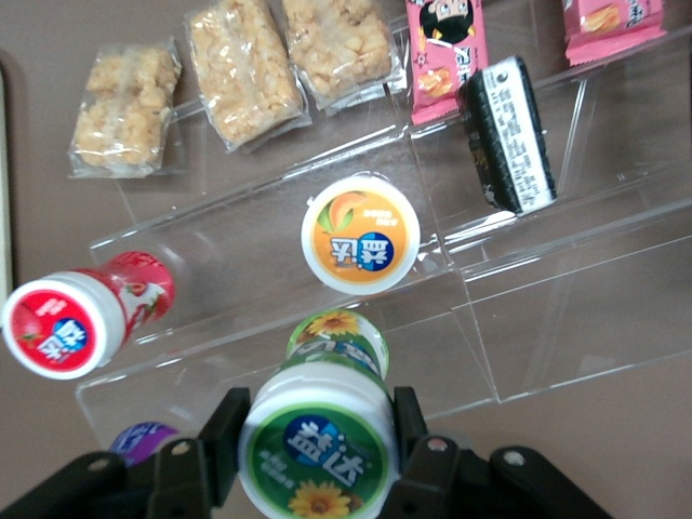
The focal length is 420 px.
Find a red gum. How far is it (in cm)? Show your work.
Position in the image: (64, 321)
Endpoints: (74, 270), (107, 362)
Size in pixels = √((107 - 74)² + (362 - 270)²) = 98 px
Physical size ≈ 5.2 cm
Depth = focal length × physical size / size in pixels = 420 × 5.2 / 98 = 22.3 cm
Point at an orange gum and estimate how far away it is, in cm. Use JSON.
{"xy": [361, 238], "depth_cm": 18.9}
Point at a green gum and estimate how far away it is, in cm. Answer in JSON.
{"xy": [317, 449], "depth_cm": 13.0}
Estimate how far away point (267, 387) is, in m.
0.137
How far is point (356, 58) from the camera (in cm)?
27.8
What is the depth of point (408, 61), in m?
0.301
